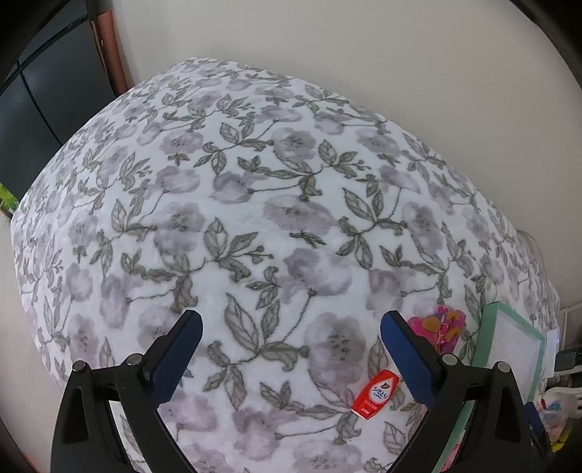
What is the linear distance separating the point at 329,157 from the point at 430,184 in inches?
6.48

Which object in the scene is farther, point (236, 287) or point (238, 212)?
point (238, 212)

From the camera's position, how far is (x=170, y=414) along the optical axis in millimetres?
152

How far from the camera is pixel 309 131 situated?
30.1cm

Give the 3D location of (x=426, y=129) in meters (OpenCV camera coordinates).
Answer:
(0.258, -0.227, 0.318)

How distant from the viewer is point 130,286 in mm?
196

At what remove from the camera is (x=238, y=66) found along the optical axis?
39.1 cm

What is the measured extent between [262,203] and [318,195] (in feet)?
0.220

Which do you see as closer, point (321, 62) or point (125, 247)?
point (125, 247)

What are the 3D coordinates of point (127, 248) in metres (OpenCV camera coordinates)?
(-0.189, -0.002, 0.212)

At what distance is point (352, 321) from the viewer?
206 mm

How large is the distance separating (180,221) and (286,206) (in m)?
0.122

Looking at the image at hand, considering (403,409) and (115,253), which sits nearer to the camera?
(403,409)

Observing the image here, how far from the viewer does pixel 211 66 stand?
0.395 metres

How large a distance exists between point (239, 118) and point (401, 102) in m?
0.294

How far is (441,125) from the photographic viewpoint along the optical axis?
294 millimetres

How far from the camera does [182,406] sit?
15.8 centimetres

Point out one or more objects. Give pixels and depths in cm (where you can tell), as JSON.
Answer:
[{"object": "bed", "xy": [255, 204], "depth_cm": 23.7}, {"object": "dark cabinet", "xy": [40, 91]}]
